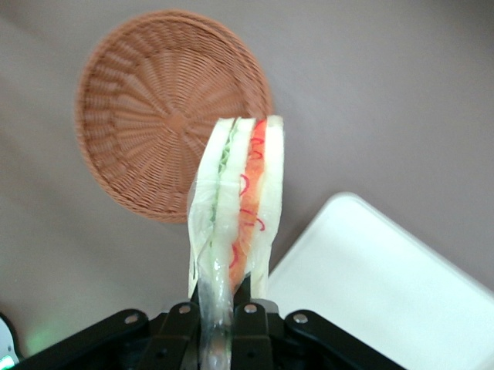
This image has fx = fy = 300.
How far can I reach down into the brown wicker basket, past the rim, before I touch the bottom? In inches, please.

1.9 in

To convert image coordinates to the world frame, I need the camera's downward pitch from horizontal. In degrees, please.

79 degrees

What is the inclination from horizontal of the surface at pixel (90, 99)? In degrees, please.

56 degrees

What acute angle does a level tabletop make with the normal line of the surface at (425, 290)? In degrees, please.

90 degrees

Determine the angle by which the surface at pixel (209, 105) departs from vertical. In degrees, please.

87 degrees

